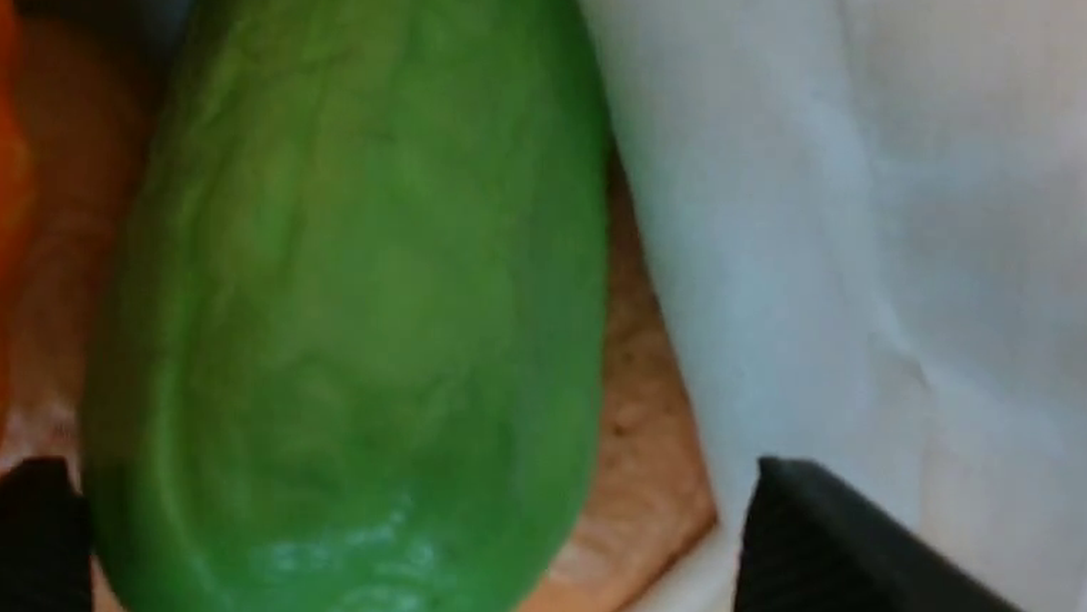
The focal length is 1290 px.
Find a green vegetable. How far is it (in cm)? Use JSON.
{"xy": [347, 355], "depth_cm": 10.6}
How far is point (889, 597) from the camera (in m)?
0.089
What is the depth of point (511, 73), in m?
0.117
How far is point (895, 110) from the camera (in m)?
0.124
